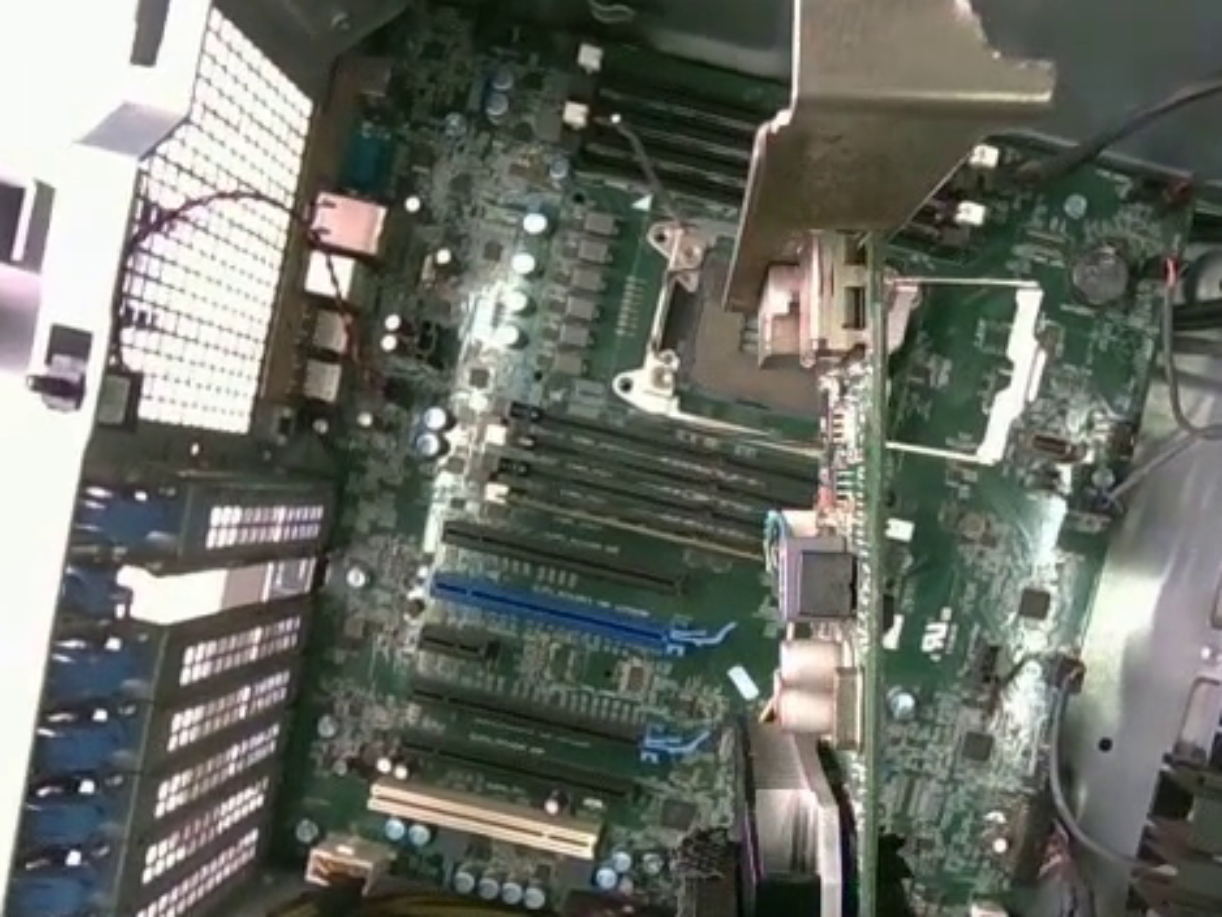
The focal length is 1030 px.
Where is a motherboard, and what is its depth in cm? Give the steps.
Pixel: (595, 478)
Edge pixels: (303, 417), (1091, 604)
Size in pixels = √((1091 - 303)² + (604 - 417)²) = 810 px
Physical size ≈ 30.1 cm
Distance from the camera = focal length · physical size / size in pixels = 1030 · 30.1 / 810 = 38.3 cm
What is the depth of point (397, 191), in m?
0.37
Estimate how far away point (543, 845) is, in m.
0.38
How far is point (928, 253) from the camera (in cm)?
37.7
